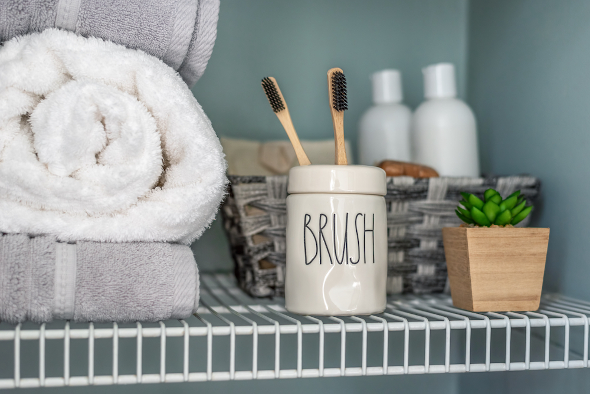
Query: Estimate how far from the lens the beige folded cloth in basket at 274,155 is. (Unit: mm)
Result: 789 mm or so.
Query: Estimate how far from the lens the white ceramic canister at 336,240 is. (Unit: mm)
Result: 574 mm or so.
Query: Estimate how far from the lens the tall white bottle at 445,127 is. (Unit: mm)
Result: 736 mm or so.
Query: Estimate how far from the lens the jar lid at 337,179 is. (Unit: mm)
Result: 571 mm or so.
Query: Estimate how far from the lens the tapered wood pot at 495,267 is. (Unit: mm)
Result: 596 mm or so.
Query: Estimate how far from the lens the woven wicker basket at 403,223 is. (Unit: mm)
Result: 681 mm or so.
